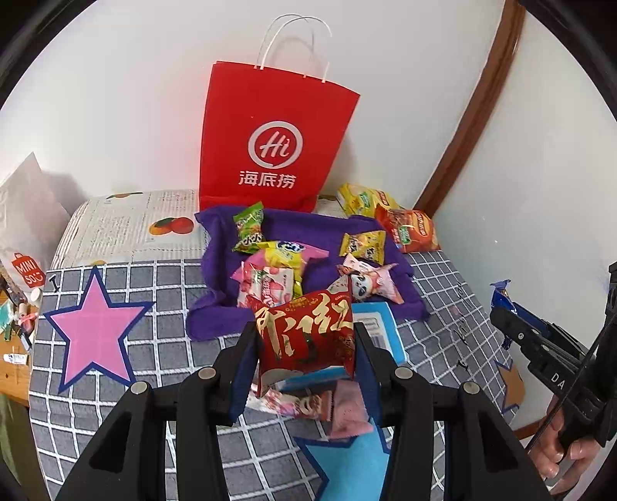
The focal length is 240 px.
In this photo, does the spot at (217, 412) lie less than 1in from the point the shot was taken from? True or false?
false
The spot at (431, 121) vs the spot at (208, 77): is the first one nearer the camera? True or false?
false
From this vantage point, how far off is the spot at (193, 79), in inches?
10.9
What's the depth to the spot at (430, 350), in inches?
13.6
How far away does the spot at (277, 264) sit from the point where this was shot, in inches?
12.0
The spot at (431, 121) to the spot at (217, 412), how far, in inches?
28.9
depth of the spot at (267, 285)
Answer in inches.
12.1
